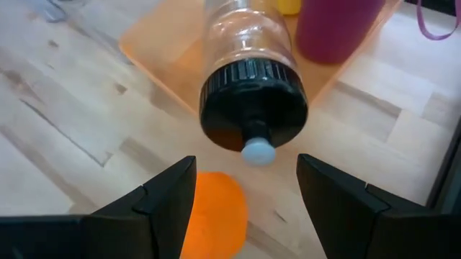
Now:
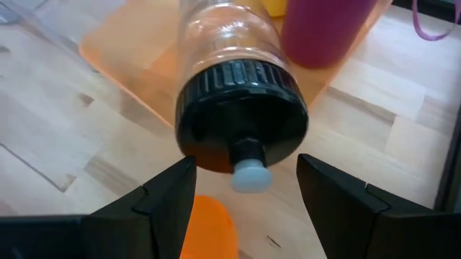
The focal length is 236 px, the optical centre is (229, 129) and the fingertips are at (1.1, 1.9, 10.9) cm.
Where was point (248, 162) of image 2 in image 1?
[257, 139]
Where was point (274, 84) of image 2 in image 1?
[279, 79]
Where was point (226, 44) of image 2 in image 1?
[243, 45]
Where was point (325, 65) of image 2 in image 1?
[333, 61]
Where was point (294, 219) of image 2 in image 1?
[298, 197]
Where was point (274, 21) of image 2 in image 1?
[289, 20]
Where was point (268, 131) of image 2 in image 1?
[274, 117]
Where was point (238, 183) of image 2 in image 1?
[248, 157]
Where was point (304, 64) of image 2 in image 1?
[314, 60]
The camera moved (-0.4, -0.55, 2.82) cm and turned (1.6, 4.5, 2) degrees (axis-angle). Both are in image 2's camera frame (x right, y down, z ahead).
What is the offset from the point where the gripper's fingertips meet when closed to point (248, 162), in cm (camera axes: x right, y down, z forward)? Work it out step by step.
Match in image 1: (257, 139)
Lens distortion: small
Without the rotation = (257, 139) rotated by (-1.6, -4.5, -2) degrees = (239, 145)
Shift in y = 145 - 162 = -17 px
Pixels from centre = 145 - 129 = 16 px
Depth = (focal length · move down - pixels from centre · move ahead) / shift = (236 · (-0.55) - 16 · 2.82) / (-17) = (-129.8 - 45.12) / (-17) = -174.92 / (-17) = 10.3 cm
Right of the camera = (x - centre x) · depth / focal length = (248 - 229) · 10.3 / 236 = 0.8 cm
Down from the camera = (y - centre y) · depth / focal length = (162 - 129) · 10.3 / 236 = 1.4 cm
From the fingertips = (right, down, depth) - fingertips = (0.8, 1.4, 10.3) - (1.1, 1.9, 10.9) = (-0.3, -0.5, -0.6) cm
Between the fingers? yes
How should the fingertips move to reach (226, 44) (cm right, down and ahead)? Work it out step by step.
Match in image 1: (243, 45)
Lens distortion: small
Without the rotation = (243, 45) rotated by (-1.6, -4.5, -2) degrees = (222, 52)
Shift in y = 52 - 44 = 8 px, too small to triangulate
Depth by eye ≈ 11.5 cm
Right of the camera = (x - centre x) · depth / focal length = (226 - 229) · 11.5 / 236 = -0.1 cm
Down from the camera = (y - centre y) · depth / focal length = (44 - 129) · 11.5 / 236 = -4.1 cm
From the fingertips = (right, down, depth) - fingertips = (-0.1, -4.1, 11.5) - (1.1, 1.9, 10.9) = (-1.2, -6.0, 0.6) cm
Between the fingers? no
